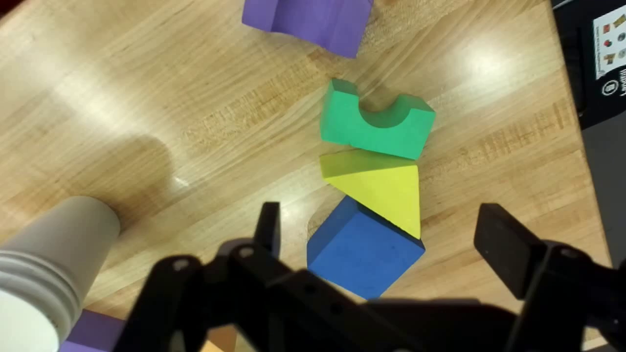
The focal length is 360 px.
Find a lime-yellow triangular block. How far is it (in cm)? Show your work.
Pixel: (393, 190)
Endpoints: (364, 206), (396, 157)
Apparent size = √((396 − 364)² + (206 − 157)²) = 59 px
Real size ≈ 4.5 cm
Distance = focal length × real size ÷ apparent size = 360 × 4.5 ÷ 59 = 27.5 cm
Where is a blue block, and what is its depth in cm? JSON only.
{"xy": [367, 259], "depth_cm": 31.0}
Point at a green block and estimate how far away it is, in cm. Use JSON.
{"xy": [376, 136], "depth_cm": 25.5}
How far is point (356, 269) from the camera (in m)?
0.315
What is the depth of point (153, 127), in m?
0.288
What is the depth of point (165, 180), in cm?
31.1
